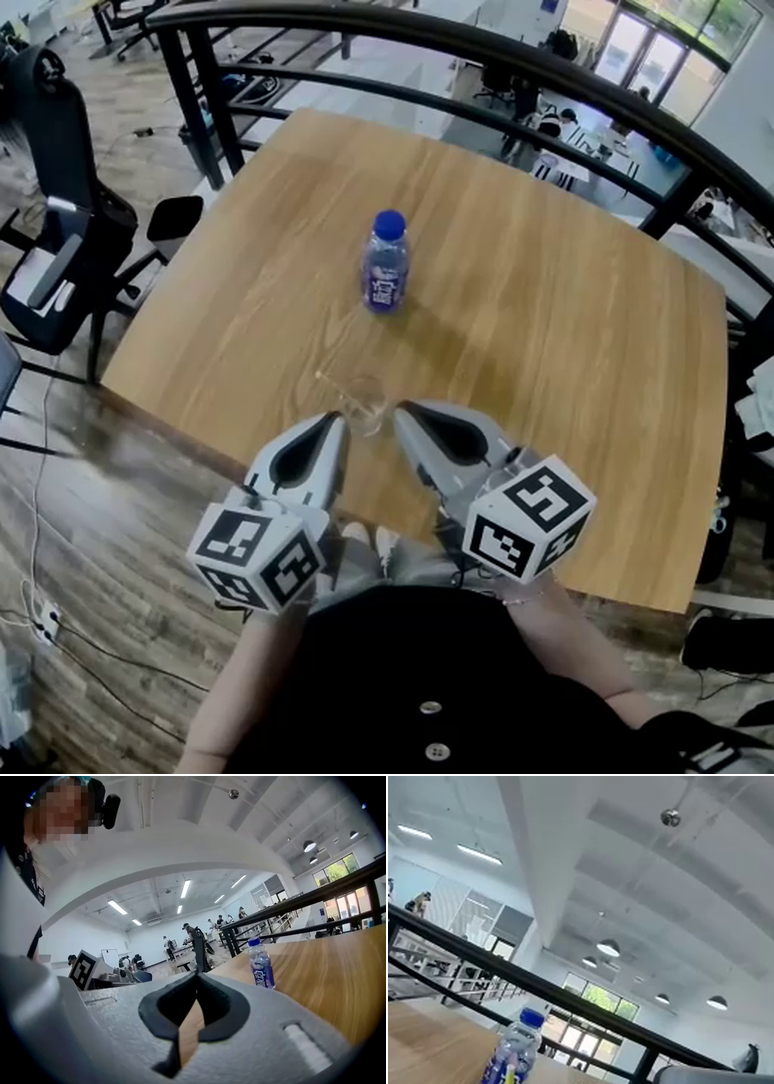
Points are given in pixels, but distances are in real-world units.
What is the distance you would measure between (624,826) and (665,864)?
0.972 meters

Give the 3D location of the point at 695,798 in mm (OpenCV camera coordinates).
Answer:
(1434, -1771, 2502)

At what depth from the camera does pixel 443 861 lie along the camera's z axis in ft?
17.019

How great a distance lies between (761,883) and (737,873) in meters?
0.431

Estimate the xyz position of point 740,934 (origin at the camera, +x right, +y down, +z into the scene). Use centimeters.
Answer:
(336.7, -6.1, 398.6)

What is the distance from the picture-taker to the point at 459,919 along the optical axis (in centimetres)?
498.7

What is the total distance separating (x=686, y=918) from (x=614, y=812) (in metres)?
2.691

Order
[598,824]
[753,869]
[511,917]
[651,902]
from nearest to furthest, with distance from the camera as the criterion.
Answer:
[753,869], [598,824], [651,902], [511,917]

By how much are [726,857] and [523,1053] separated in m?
3.871

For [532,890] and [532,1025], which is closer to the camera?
[532,1025]

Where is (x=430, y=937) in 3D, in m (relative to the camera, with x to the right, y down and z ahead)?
(-0.709, 0.003, 0.896)

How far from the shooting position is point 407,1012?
0.495 metres

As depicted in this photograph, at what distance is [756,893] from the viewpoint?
3186 millimetres

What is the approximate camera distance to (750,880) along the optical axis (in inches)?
120.75

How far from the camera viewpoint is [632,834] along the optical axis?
3.632 m

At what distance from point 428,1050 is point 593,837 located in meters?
4.243

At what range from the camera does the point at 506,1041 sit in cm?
29.0

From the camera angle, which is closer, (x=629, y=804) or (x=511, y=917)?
(x=629, y=804)

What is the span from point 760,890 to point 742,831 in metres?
1.199

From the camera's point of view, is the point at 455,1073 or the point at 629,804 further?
the point at 629,804

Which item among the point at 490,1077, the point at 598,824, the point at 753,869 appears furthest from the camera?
the point at 598,824

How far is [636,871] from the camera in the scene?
13.987 ft

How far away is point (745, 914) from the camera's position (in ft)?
11.706
